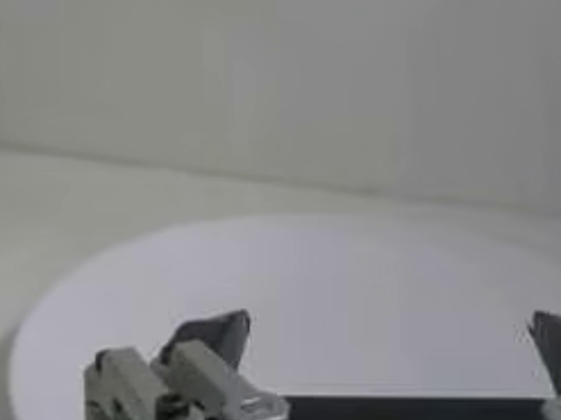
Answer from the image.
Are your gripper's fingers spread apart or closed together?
Spread apart

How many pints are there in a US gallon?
There are eight pints in a US gallon.

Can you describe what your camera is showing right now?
A pale, round, flat surface lies on a light-coloured surface with a plain grey-white wall behind it, and parts of a gripper show along the bottom edge.

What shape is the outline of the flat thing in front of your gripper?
Round, with a curved edge

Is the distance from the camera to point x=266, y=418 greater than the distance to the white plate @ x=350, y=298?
no

